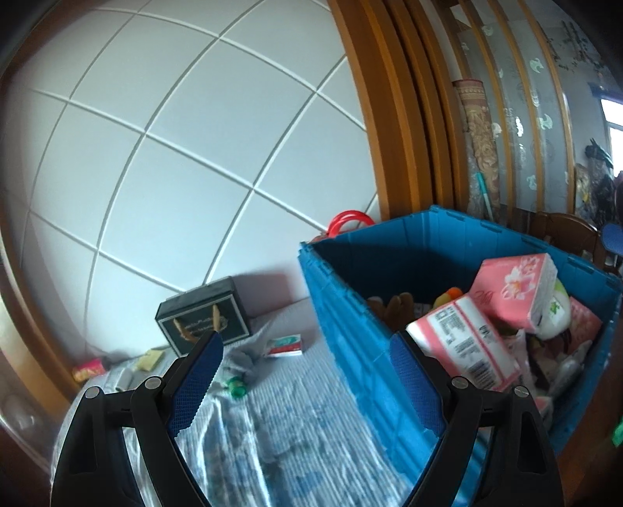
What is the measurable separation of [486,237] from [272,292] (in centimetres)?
71.3

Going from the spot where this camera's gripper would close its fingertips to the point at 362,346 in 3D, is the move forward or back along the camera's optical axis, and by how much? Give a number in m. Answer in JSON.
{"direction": "forward", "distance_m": 0.120}

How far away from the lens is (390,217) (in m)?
0.83

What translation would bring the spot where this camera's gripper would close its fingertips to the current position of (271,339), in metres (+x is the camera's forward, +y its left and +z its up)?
(0.567, 0.106, -0.186)

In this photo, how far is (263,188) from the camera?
0.75 meters

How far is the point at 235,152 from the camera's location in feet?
2.23

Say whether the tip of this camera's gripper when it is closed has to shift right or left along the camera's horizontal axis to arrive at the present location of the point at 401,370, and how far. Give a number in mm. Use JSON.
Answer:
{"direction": "right", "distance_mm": 44}

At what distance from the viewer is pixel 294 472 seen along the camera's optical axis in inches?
13.15

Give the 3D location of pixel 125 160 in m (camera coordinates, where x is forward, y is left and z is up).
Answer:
(0.548, 0.580, 0.338)

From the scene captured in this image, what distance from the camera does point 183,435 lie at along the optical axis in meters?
0.43

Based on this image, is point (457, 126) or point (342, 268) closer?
point (342, 268)

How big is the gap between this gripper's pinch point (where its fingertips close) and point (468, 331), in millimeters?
175

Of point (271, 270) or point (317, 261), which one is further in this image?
point (271, 270)

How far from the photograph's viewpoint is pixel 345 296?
0.32 m

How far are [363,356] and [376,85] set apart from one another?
0.84m

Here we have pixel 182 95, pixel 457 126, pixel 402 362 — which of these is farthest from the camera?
pixel 457 126

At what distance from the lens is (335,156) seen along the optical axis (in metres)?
0.80

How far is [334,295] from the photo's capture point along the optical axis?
1.135ft

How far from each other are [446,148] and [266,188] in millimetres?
739

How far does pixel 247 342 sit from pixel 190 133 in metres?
0.69

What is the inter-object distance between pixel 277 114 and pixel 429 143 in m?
0.59

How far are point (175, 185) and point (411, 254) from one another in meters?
0.74

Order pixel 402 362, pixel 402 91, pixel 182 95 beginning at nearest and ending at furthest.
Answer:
pixel 402 362 → pixel 182 95 → pixel 402 91

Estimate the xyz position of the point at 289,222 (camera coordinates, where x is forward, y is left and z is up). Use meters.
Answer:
(0.818, 0.061, 0.153)

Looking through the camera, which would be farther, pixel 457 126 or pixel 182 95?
pixel 457 126

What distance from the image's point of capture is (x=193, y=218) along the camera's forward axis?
0.70 m

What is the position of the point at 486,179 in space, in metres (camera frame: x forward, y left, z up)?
(0.910, -0.909, 0.438)
